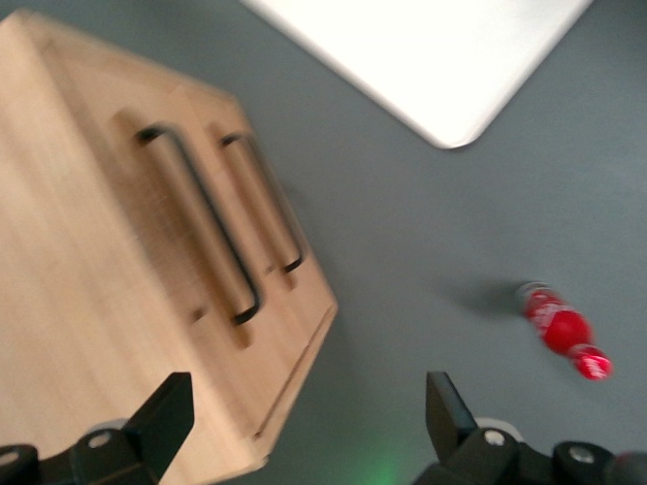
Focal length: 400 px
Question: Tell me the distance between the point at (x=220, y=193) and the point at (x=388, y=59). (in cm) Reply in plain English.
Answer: Looks like 29.6 centimeters.

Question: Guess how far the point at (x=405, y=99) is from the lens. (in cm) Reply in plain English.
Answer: Maybe 53.0 centimeters.

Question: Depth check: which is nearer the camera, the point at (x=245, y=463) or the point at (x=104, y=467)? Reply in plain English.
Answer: That would be the point at (x=104, y=467).

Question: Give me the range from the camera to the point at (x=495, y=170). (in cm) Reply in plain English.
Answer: 52.5 centimeters from the camera.

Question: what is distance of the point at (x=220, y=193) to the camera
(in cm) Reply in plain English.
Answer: That's 40.4 centimeters.

